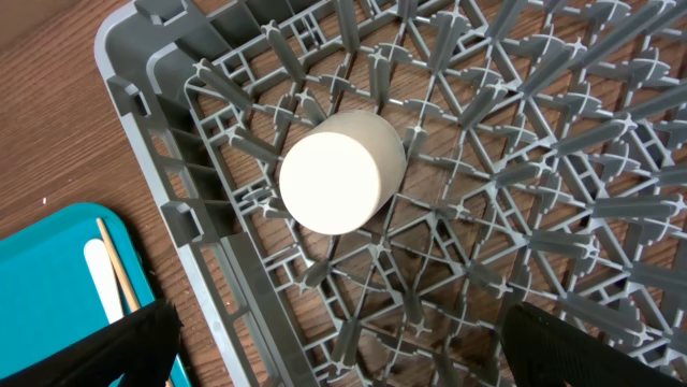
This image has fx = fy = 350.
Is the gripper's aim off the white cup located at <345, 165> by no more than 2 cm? Yes
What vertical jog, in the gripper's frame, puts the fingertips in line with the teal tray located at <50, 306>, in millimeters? Shift 168 mm down.
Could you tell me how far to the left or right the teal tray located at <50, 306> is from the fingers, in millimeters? My estimate is 280 mm left.
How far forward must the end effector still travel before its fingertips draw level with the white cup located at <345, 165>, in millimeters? Estimated 101 mm.
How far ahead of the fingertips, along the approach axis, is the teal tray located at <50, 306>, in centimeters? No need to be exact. Still 18 cm.
